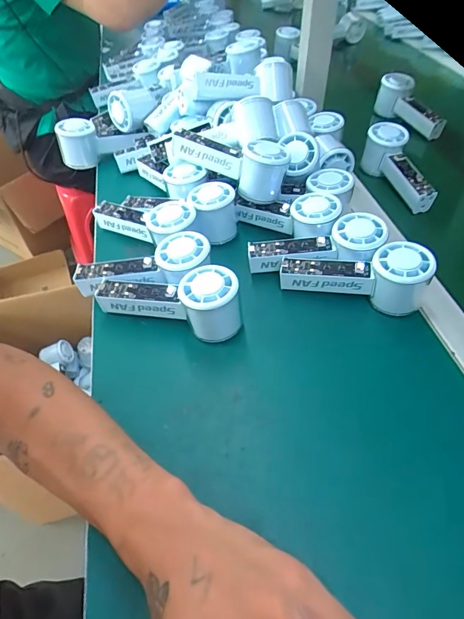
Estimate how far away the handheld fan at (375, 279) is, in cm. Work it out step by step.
Endpoints: (283, 259), (425, 294)
Real size: about 15.5 cm
Apparent size = sqrt((425 - 283)^2 + (294 - 259)^2) = 146 px
Focal length: about 390 px
Depth = focal length * real size / apparent size = 390 * 15.5 / 146 = 41.4 cm
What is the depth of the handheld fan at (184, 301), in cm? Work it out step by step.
Endpoints: (94, 298), (239, 286)
Real size: about 14.9 cm
Apparent size = sqrt((239 - 94)^2 + (298 - 286)^2) = 145 px
Depth = focal length * real size / apparent size = 390 * 14.9 / 145 = 40.1 cm
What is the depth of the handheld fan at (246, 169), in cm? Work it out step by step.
Endpoints: (173, 154), (288, 167)
Real size: about 14.5 cm
Apparent size = sqrt((288 - 173)^2 + (167 - 154)^2) = 116 px
Depth = focal length * real size / apparent size = 390 * 14.5 / 116 = 48.8 cm
